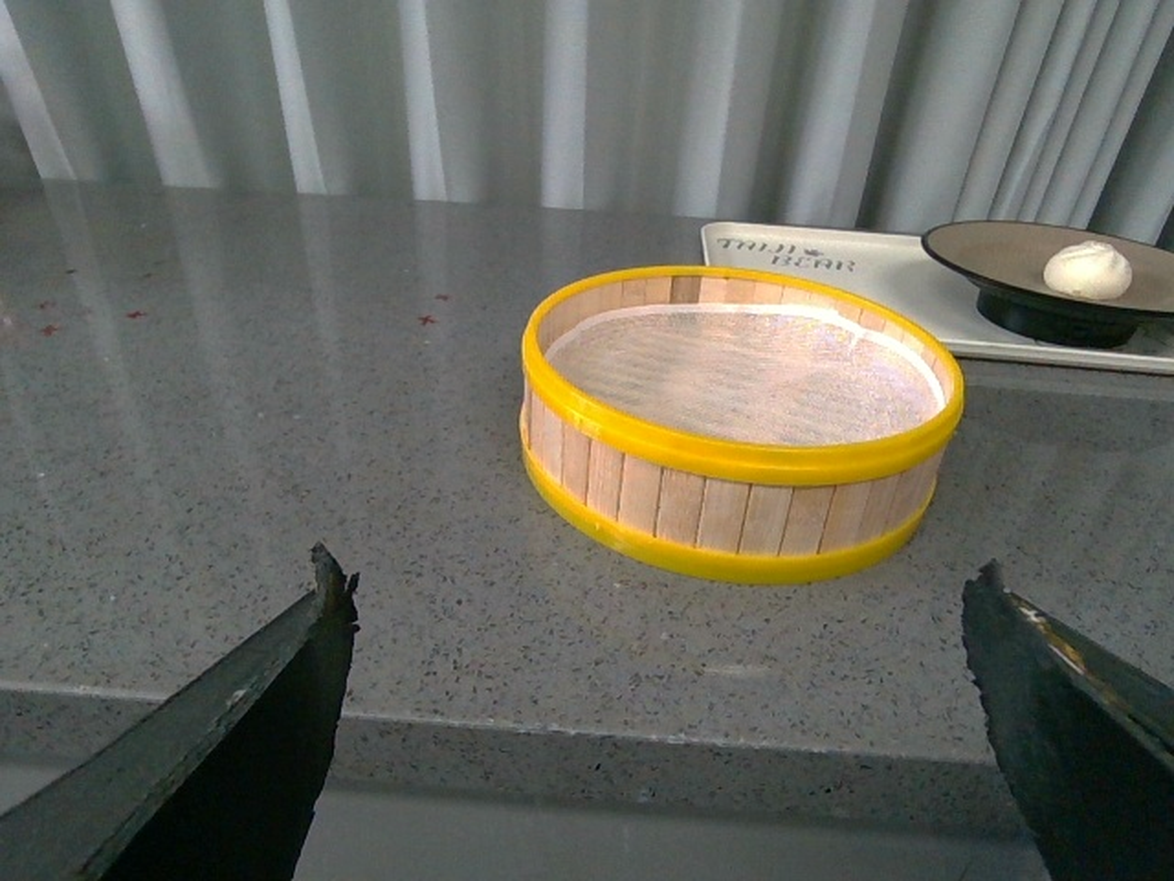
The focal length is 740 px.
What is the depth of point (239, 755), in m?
0.071
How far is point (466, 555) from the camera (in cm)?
32.2
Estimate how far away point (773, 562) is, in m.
0.307
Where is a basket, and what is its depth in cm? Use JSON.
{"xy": [707, 503], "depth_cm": 29.6}
